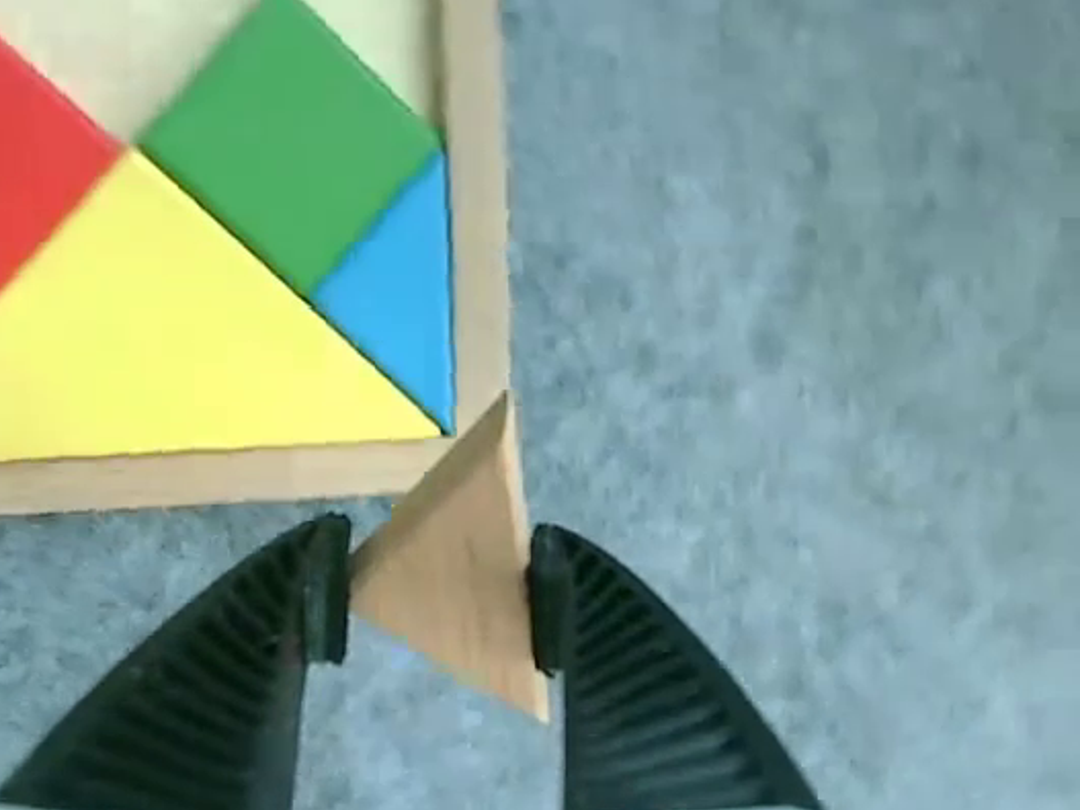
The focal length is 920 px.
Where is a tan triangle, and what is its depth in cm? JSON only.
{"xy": [460, 540], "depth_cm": 11.1}
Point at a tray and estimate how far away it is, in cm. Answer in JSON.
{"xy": [470, 189], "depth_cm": 15.9}
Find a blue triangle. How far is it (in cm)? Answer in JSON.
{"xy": [400, 294], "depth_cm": 15.9}
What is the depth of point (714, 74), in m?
0.17
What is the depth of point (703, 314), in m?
0.18
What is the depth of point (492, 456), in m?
0.11
